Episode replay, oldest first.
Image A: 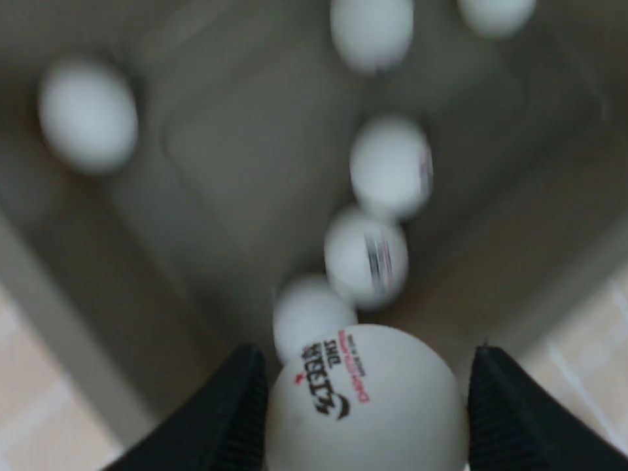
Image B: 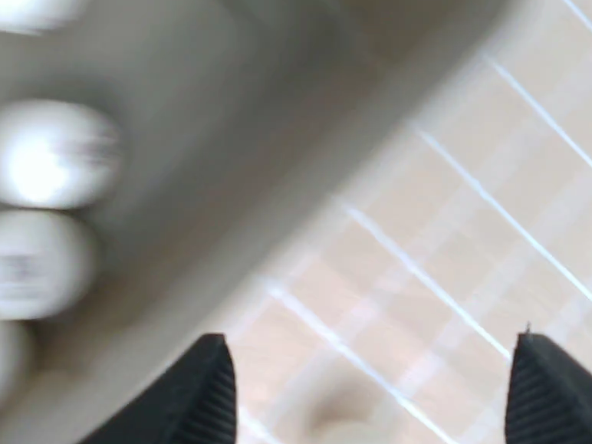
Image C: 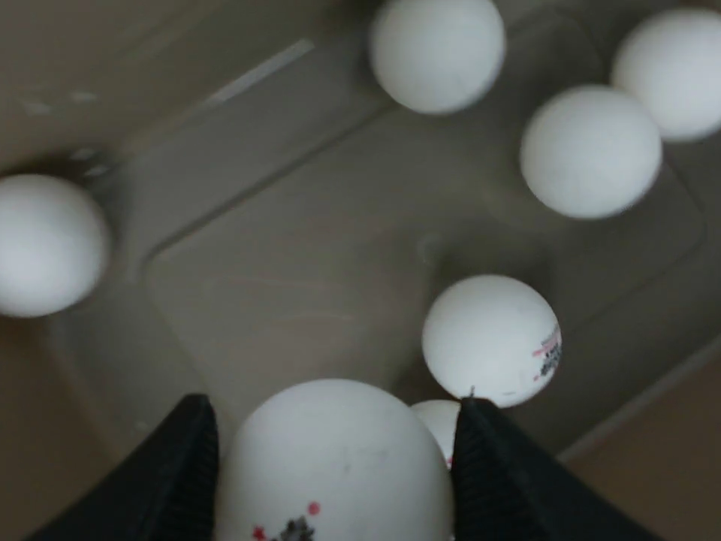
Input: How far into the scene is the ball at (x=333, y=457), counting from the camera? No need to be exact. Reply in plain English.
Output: It's 10 cm away.
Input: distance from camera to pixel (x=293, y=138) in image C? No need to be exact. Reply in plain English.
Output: It's 23 cm away.
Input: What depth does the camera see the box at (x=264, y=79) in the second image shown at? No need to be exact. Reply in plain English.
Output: The box at (x=264, y=79) in the second image shown sits about 31 cm away.
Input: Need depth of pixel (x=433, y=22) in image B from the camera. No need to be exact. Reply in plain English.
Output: I'd say 26 cm.
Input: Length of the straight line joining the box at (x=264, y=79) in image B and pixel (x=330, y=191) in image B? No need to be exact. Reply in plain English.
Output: I'd say 10 cm.
